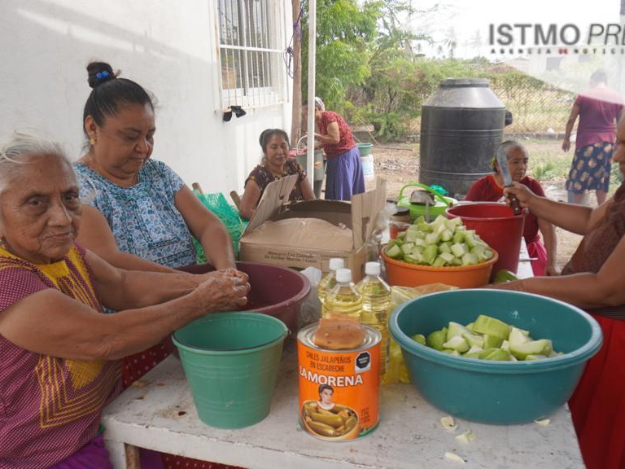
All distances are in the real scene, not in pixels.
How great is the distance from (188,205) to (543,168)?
32.7 ft

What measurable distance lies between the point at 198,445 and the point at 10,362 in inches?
18.6

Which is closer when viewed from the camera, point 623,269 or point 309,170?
point 623,269

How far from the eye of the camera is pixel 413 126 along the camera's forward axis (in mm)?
16257

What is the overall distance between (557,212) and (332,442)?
1.89 metres

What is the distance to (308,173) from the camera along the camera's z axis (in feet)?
22.8

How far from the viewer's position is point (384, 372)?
142cm

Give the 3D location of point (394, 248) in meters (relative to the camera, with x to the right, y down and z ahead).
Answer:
(0.33, 0.06, 2.11)

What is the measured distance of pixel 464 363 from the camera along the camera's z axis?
3.84ft

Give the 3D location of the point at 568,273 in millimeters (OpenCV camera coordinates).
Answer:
(1073, 165, 2201)

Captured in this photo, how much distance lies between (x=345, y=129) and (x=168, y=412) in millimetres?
6219

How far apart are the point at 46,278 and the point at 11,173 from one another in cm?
26

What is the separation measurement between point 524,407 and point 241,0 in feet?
23.9

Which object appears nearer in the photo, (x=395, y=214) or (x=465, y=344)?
(x=465, y=344)

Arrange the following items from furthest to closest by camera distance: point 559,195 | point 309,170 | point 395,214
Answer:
point 559,195 → point 309,170 → point 395,214

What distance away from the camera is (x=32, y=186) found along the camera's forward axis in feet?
4.10

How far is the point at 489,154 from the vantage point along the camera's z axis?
7414 mm

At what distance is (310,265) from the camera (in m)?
2.11

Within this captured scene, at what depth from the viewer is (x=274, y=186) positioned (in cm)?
242

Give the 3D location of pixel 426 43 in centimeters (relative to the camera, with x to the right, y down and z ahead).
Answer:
(378, -635, 1752)

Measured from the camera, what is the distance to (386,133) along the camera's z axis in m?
16.2

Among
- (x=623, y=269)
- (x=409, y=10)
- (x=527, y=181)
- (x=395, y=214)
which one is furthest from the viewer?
(x=409, y=10)
